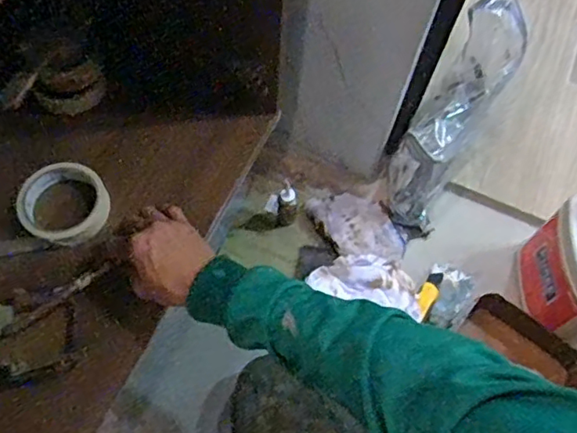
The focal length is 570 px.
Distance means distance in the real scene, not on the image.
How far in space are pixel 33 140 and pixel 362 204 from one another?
1.700ft

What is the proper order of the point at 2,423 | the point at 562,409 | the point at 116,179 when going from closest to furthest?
the point at 562,409 → the point at 2,423 → the point at 116,179

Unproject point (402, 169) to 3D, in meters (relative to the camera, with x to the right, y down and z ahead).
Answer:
(0.171, -0.071, 0.850)

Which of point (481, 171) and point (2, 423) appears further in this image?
point (481, 171)

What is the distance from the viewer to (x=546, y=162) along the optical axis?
1.012 meters

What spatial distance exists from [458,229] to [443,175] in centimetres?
9.5

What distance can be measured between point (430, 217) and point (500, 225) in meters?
0.121

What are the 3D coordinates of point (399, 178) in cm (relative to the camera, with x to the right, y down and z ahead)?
(17.0, -5.9, 86.1)

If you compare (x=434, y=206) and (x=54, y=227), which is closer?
(x=54, y=227)

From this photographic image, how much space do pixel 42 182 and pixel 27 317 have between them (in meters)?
0.159

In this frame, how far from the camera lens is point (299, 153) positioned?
3.095 feet

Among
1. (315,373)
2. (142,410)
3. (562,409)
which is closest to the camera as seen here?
(562,409)

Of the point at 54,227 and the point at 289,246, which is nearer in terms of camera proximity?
the point at 54,227

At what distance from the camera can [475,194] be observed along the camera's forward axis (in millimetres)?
996

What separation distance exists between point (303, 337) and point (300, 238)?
46.1cm

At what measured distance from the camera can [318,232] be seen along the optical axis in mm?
937

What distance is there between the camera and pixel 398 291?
868 mm

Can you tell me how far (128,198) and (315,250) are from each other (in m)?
0.324

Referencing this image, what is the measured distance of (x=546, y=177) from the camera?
3.280 ft

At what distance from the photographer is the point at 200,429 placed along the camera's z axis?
2.605ft

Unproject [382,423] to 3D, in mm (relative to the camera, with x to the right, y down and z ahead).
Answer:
(70, 153, 421)

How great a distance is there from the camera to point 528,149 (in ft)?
3.330

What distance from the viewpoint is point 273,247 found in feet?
2.966
